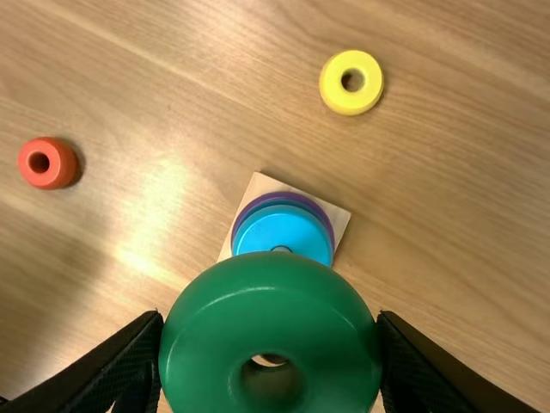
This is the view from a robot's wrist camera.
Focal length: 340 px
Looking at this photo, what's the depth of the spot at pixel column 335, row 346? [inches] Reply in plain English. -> From the viewpoint of this photo, the spot at pixel column 335, row 346 is 3 inches away.
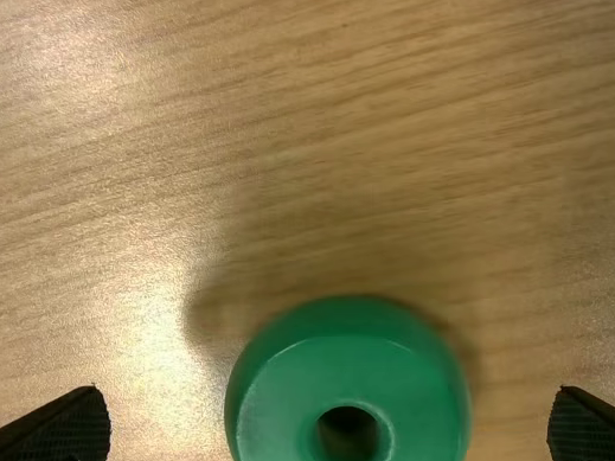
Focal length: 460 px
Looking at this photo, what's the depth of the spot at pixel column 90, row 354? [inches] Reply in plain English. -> From the viewpoint of this photo, the spot at pixel column 90, row 354 is 5 inches away.
